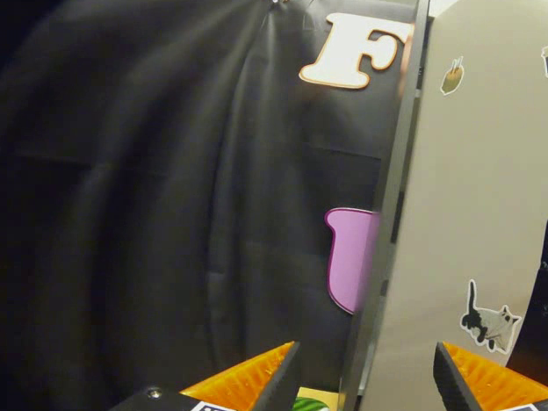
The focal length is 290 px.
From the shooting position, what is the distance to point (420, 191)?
238 millimetres

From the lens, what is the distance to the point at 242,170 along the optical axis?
66.5 centimetres

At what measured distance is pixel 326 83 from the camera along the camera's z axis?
61.3 cm

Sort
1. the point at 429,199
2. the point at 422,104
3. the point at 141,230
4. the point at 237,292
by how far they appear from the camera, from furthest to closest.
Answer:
the point at 237,292 → the point at 141,230 → the point at 422,104 → the point at 429,199

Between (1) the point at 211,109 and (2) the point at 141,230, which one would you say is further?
(1) the point at 211,109

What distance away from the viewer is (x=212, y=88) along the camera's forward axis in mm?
583

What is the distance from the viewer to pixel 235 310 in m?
0.657

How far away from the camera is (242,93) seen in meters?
0.655

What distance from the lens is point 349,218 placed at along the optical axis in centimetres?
59.0

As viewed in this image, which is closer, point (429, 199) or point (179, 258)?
point (429, 199)

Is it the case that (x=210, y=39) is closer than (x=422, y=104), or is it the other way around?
(x=422, y=104)

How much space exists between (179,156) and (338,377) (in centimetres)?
72.0

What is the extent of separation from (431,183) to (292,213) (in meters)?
0.429

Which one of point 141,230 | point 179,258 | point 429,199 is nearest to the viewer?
point 429,199

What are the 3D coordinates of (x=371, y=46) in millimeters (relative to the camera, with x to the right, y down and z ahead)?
(204, -468, 579)

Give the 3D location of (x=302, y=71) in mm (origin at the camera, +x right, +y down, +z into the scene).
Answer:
(43, -377, 629)

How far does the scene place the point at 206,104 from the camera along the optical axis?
578mm

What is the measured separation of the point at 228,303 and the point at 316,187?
37.7 cm

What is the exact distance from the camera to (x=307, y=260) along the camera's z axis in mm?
630

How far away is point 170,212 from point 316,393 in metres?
0.624

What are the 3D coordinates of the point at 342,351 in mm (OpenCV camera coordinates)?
(145, 422, 612)

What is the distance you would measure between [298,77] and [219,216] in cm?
41.7

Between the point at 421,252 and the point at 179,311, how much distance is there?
516 mm
